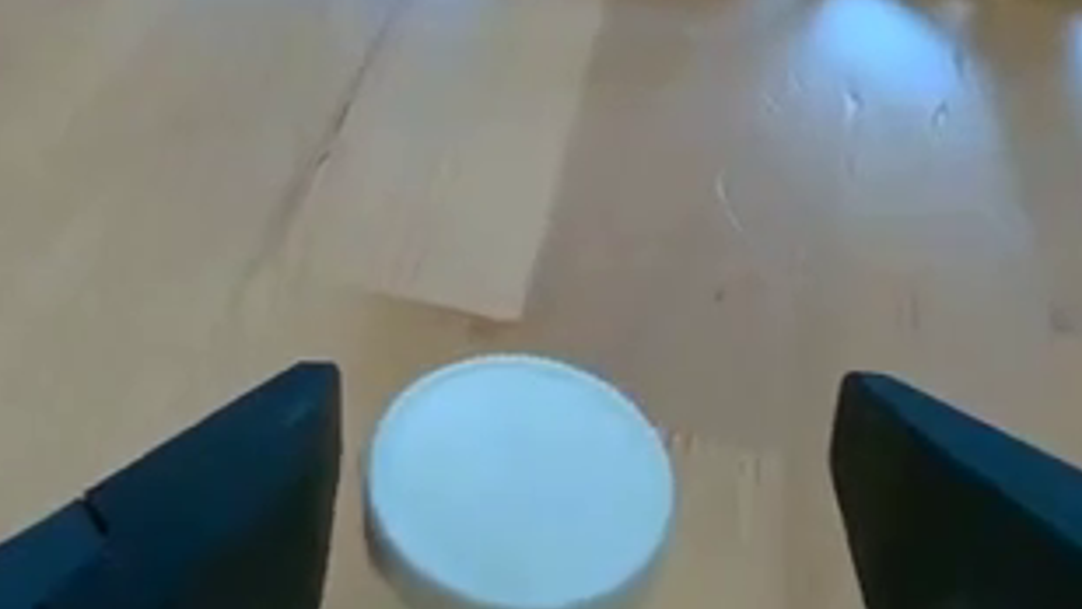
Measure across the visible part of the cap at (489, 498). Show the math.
Physical span ≈ 2.6 cm
Opposite edges: (365, 498), (670, 498)
Span in the image = 670 − 365 = 305 px
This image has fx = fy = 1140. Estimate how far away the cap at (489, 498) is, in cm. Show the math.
Distance from the camera = focal length × physical span ÷ span in the image = 1140 × 2.6 ÷ 305 = 9.7 cm
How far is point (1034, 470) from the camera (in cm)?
8.0
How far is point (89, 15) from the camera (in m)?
0.248
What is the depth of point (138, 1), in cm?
25.4
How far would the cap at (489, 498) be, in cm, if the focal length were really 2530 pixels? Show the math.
Distance from the camera = focal length × physical span ÷ span in the image = 2530 × 2.6 ÷ 305 = 21.6 cm
